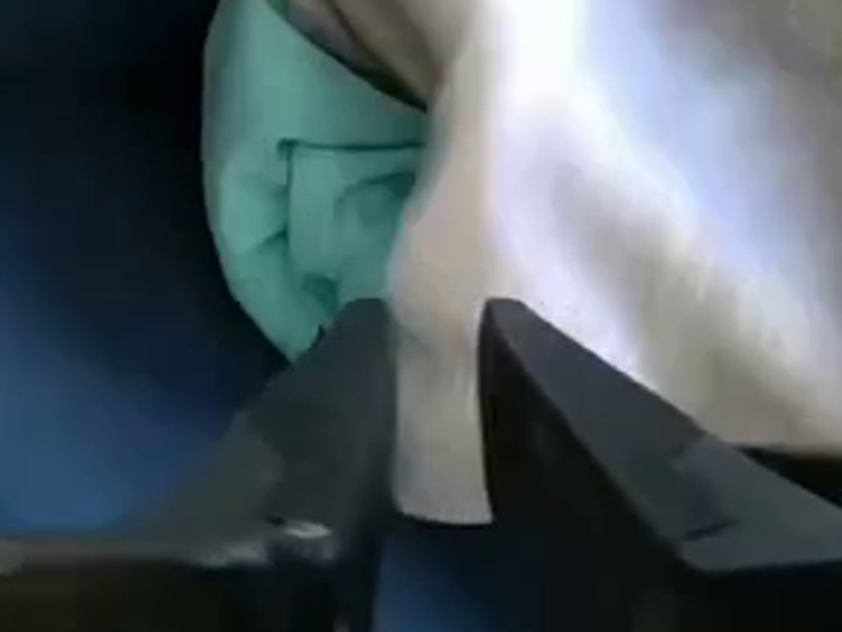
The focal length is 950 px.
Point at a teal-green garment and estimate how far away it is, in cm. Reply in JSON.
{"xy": [314, 138], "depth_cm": 18.8}
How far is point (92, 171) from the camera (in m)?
0.201
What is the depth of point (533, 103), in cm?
13.3
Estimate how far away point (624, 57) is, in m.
0.143
